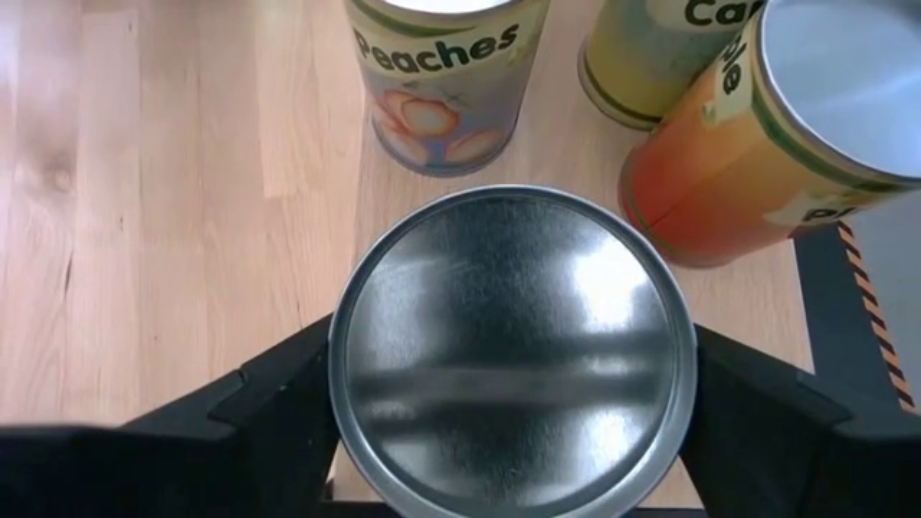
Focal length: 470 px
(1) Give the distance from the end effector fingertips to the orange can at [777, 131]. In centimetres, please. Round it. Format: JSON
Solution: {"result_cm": 9}
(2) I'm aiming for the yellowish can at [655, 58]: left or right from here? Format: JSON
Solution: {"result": "right"}
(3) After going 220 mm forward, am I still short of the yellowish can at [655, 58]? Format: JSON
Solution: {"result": false}
